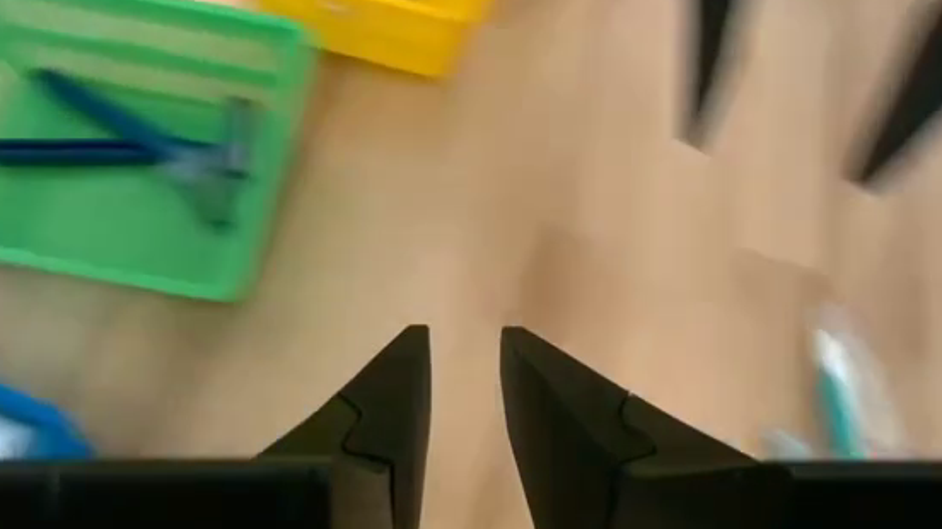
What distance along the pointing axis separates the jaws from the yellow bin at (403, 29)? I need it in cm. A rough figure will do.
=> Around 16 cm.
In the image from the wrist camera, what shift lines the gripper up on the yellow bin? I need it in cm. A rough figure will do.
=> 2 cm to the left and 7 cm up.
